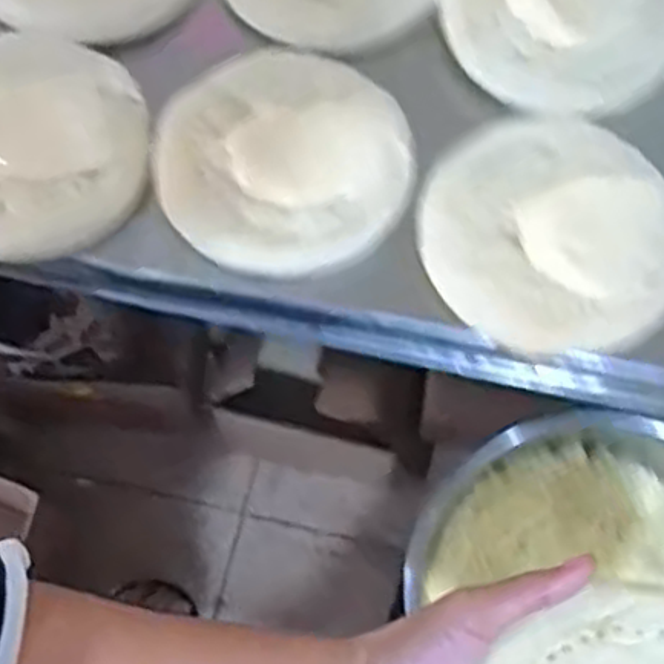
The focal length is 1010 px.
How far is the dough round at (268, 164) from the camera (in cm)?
57.4
